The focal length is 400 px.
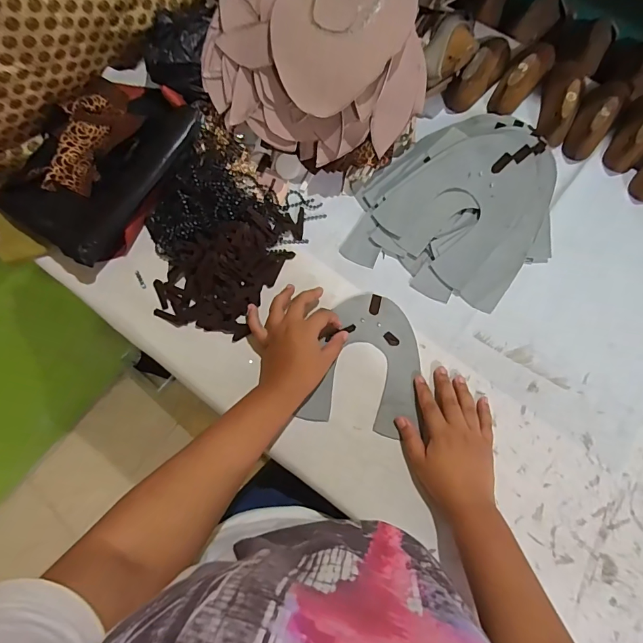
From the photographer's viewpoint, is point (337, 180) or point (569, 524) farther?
point (337, 180)

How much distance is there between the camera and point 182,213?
0.515 m

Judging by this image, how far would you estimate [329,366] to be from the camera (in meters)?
0.461

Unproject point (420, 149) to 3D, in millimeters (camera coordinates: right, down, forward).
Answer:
(132, -230, 537)

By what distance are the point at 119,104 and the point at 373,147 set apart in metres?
0.381

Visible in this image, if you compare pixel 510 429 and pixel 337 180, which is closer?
pixel 510 429

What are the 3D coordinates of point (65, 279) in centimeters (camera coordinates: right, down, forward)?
(-32.6, -5.4, 51.2)

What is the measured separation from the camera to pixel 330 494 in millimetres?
442

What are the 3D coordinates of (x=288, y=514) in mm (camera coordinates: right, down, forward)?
(-39, 226, 470)

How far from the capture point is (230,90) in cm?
52.8

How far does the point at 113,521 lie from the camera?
0.306m

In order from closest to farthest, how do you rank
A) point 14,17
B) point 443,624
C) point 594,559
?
point 443,624 < point 594,559 < point 14,17

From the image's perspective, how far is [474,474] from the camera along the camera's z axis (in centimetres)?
40.4

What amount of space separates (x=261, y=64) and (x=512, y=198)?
35.2 centimetres

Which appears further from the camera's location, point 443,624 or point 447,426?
point 447,426

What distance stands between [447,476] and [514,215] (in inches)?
12.69

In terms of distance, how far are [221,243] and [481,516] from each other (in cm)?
41.0

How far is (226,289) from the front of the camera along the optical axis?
501 mm

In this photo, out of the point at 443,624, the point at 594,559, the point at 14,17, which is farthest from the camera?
the point at 14,17

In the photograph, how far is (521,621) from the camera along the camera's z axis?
1.053 ft

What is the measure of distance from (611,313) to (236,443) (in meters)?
0.462

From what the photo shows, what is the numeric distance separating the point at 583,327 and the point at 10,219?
0.749 m

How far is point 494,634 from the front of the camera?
324 millimetres
